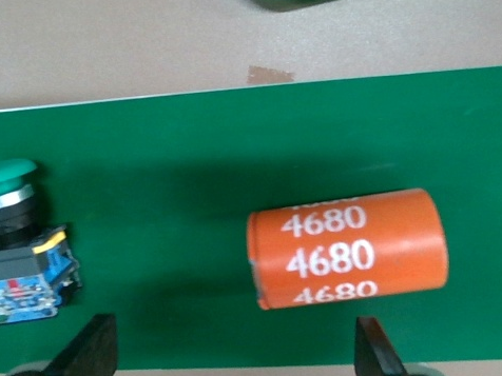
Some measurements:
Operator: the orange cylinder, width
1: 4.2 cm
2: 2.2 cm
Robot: 1
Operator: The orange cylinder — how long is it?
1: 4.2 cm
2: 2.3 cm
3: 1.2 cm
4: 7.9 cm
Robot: 4
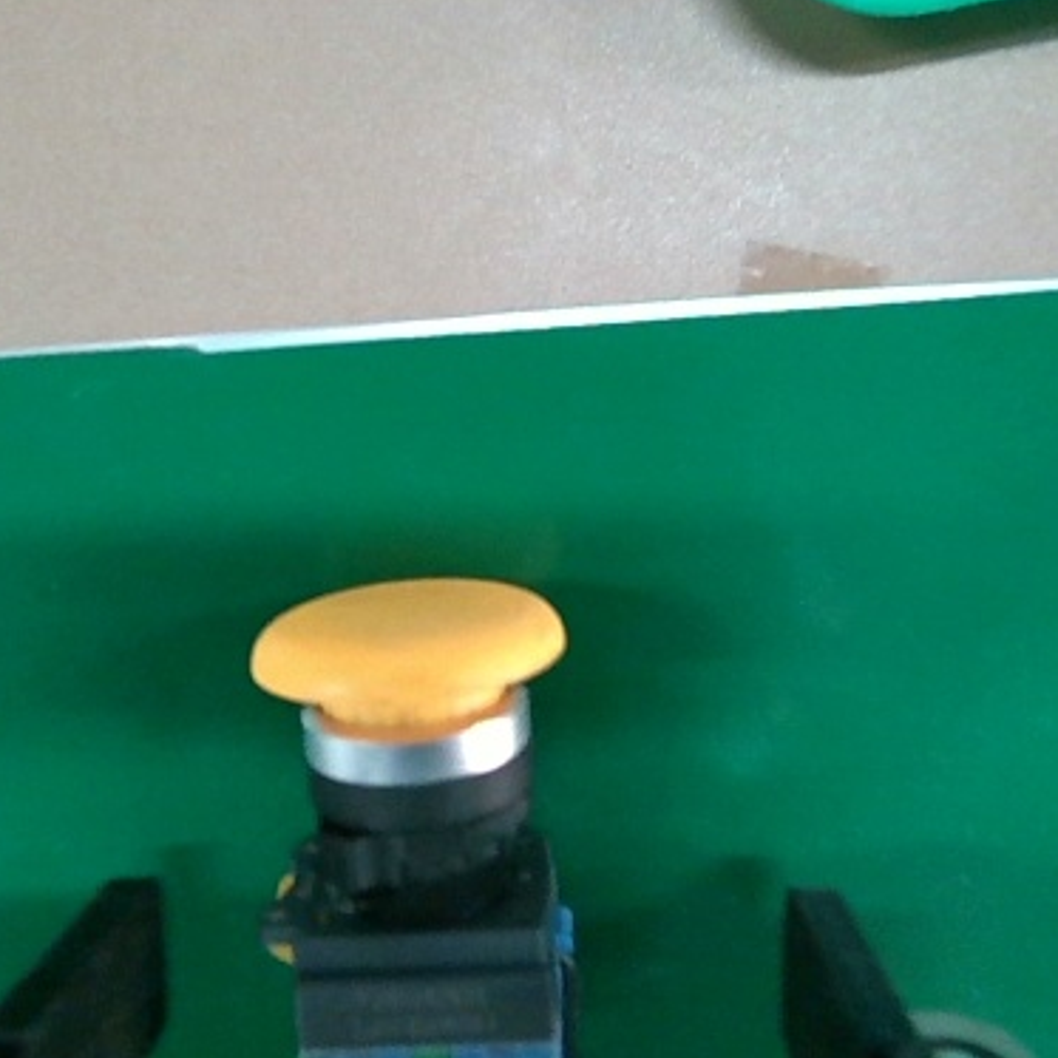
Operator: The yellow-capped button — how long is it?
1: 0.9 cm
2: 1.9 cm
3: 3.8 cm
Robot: 3
